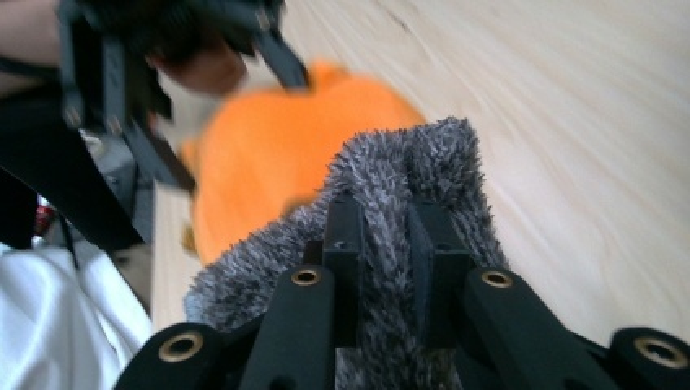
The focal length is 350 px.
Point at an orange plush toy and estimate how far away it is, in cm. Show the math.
Location: (277, 134)
Edges: (194, 197), (377, 81)
Size in pixels = sqrt((377 - 194)^2 + (197 - 81)^2) = 217 px
Actual size ≈ 9.6 cm
Distance from the camera = focal length * actual size / size in pixels = 350 * 9.6 / 217 = 15.5 cm
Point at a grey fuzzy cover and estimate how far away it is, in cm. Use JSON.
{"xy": [420, 160], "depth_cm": 9.5}
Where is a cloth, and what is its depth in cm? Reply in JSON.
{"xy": [75, 322], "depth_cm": 27.3}
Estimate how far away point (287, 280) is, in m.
0.069
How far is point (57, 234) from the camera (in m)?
1.214
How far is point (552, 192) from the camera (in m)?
0.208
